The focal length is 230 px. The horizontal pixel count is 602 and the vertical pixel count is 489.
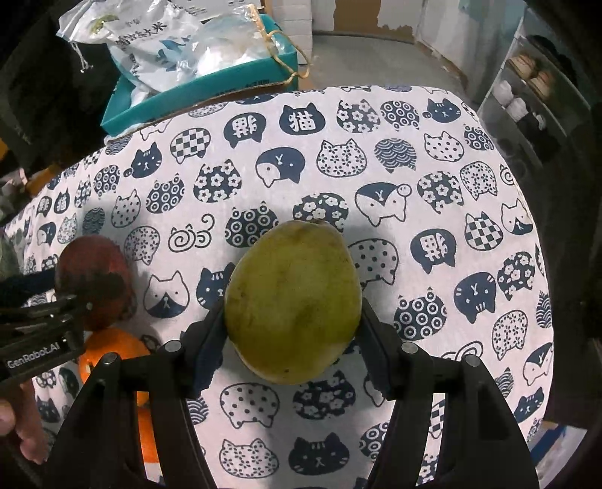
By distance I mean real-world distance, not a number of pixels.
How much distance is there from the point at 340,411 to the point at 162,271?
0.168 metres

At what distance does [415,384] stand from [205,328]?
3.03 inches

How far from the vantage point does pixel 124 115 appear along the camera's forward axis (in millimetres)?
261

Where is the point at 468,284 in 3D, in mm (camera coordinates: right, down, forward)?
(133, 31, 135)

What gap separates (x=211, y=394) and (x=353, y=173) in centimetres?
20.0

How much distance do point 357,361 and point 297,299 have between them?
90mm

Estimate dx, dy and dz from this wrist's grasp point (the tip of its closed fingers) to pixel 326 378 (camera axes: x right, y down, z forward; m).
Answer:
(0.022, 0.053, 0.004)

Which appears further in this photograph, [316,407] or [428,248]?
[428,248]

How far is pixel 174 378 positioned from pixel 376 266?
0.140 meters

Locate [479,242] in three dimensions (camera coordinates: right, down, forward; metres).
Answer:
(0.149, 0.000, 0.138)

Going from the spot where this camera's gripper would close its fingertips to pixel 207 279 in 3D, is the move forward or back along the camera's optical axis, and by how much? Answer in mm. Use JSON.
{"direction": "forward", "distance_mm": 34}

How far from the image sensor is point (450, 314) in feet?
0.435

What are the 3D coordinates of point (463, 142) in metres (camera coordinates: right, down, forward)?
(0.165, -0.096, 0.162)

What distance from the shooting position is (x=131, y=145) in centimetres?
18.6

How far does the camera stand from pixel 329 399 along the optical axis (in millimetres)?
128

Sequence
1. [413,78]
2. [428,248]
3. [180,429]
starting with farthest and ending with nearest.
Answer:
1. [413,78]
2. [428,248]
3. [180,429]

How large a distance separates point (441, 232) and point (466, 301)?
5.7 cm

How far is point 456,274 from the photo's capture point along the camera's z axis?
140 mm

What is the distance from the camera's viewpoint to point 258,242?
0.330 feet

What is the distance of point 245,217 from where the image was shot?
17.4 centimetres

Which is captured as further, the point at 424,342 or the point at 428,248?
the point at 428,248

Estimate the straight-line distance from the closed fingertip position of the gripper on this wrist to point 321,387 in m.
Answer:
0.062

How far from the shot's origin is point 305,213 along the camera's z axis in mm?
172

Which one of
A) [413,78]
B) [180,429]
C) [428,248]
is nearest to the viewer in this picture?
[180,429]

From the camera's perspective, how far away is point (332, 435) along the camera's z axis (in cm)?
11.5

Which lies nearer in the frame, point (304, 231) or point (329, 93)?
point (304, 231)

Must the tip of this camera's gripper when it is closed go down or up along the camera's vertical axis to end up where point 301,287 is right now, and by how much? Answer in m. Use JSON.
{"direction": "up", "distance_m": 0.021}
